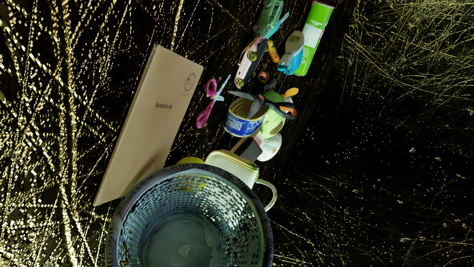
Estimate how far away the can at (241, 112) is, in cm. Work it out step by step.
Edge pixels: (251, 100), (237, 137)
Real size ~ 8.9 cm
Apparent size = sqrt((251 - 237)**2 + (137 - 100)**2) = 40 px
Focal length ~ 340 px
Distance from the camera = focal length * real size / apparent size = 340 * 8.9 / 40 = 75.7 cm
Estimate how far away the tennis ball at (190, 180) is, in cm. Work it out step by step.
Edge pixels: (192, 156), (192, 191)
Real size ~ 6.2 cm
Apparent size = 191 - 156 = 35 px
Distance from the camera = focal length * real size / apparent size = 340 * 6.2 / 35 = 60.2 cm
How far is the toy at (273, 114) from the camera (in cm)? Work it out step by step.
Edge pixels: (248, 120), (297, 87)
Real size ~ 16.5 cm
Apparent size = sqrt((297 - 248)**2 + (120 - 87)**2) = 59 px
Distance from the camera = focal length * real size / apparent size = 340 * 16.5 / 59 = 95.1 cm
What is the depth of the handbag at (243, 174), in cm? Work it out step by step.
Edge pixels: (213, 151), (276, 200)
Real size ~ 18.3 cm
Apparent size = sqrt((276 - 213)**2 + (200 - 151)**2) = 80 px
Distance from the camera = focal length * real size / apparent size = 340 * 18.3 / 80 = 77.8 cm
